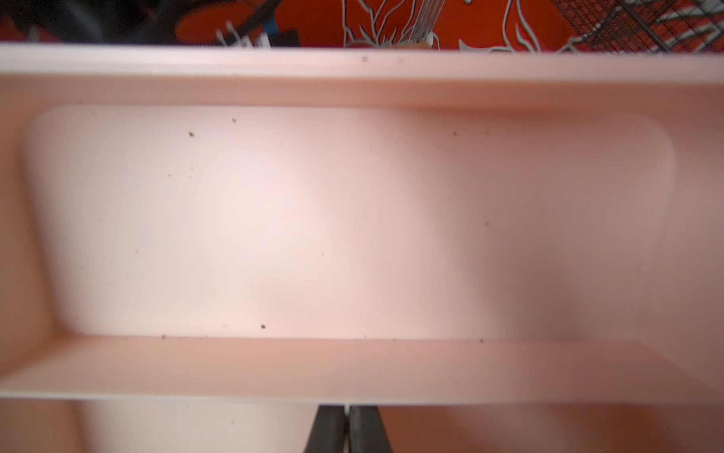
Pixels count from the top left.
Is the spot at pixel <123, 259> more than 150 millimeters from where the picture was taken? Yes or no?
no

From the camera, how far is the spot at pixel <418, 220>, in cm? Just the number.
9.6

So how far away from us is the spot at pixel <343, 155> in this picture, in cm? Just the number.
8.9

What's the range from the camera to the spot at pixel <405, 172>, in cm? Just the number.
9.2

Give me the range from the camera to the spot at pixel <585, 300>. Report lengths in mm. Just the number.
105

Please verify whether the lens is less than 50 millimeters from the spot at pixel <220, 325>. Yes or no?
no

